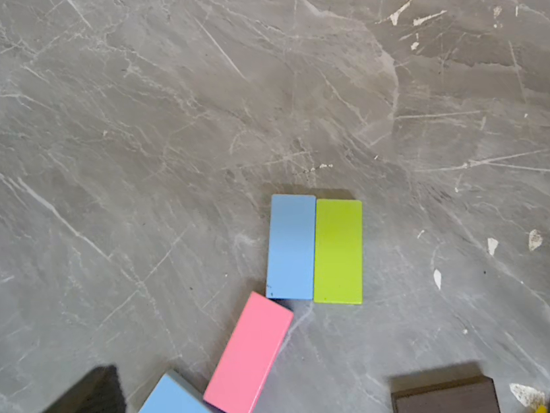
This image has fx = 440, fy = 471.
Sweeping your eyes across the image from left to right, which do you reach first, the green block at pixel (339,214) or the pink block at pixel (234,390)? Format: JSON
Answer:
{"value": "the pink block"}
Would shifting the green block at pixel (339,214) a little to the left in the picture bring it closer to the pink block at pixel (234,390) there? Format: JSON
Answer:
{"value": "yes"}
